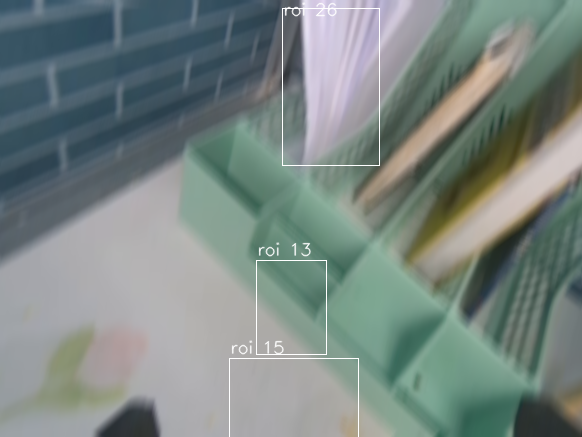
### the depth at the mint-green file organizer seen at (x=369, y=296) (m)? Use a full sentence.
The image puts the mint-green file organizer seen at (x=369, y=296) at a depth of 0.35 meters.

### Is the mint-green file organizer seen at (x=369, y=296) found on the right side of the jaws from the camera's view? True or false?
true

